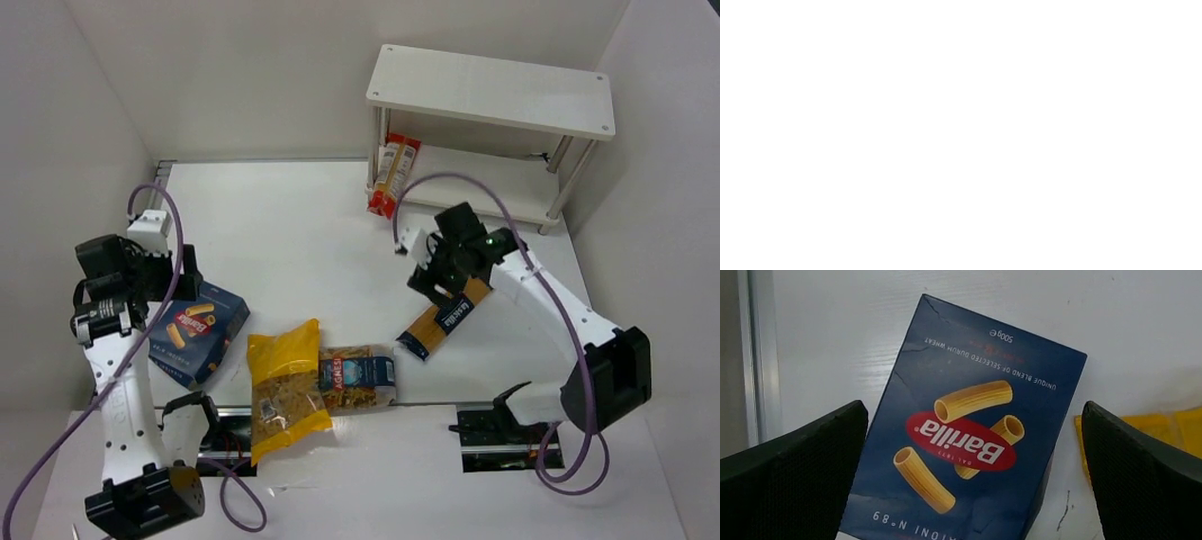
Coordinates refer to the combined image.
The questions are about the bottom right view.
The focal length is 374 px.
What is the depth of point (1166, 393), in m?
0.362
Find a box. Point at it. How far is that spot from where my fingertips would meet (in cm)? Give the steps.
Where the fingertips would meet: pixel (971, 407), depth ~ 14.9 cm
Box: pixel (968, 457), depth ~ 28.3 cm
Forward = object depth - fingertip depth = 28.3 - 14.9 = 13.4 cm
Right of the fingertips ~ -0.8 cm
Down from the fingertips ~ 5.3 cm
Distance = sqrt(forward**2 + right**2 + down**2) = sqrt(13.4**2 + (-0.8)**2 + 5.3**2) = 14.4 cm
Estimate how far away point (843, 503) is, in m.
0.126
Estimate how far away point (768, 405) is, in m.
0.358
